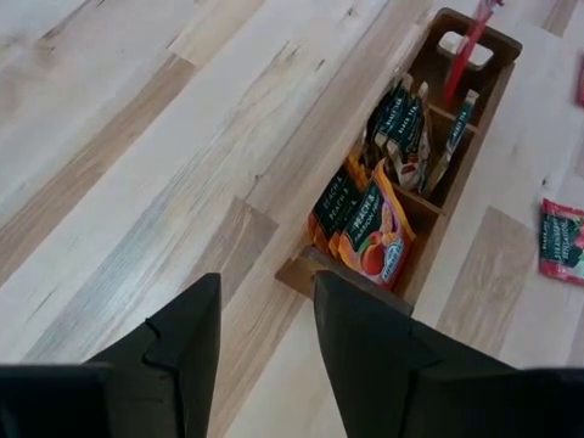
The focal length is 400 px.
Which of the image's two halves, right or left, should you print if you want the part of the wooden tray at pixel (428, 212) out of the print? left
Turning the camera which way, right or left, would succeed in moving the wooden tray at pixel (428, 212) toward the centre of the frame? right
